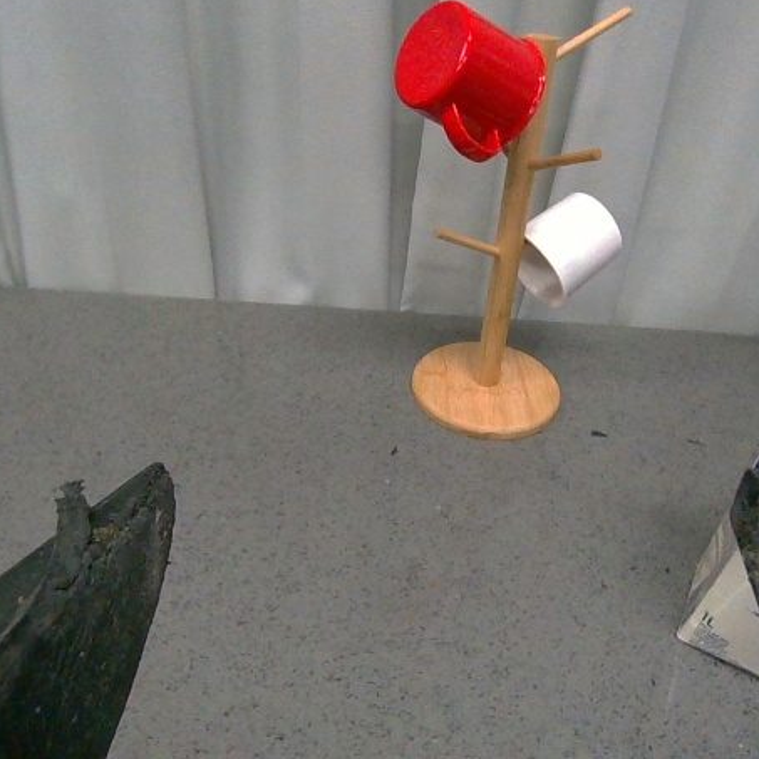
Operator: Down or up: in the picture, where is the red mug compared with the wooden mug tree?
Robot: Up.
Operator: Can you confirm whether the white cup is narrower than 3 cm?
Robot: Nope.
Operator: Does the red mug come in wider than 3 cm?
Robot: Yep.
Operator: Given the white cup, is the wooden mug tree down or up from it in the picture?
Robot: Down.
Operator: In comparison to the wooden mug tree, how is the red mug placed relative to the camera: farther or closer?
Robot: Closer.
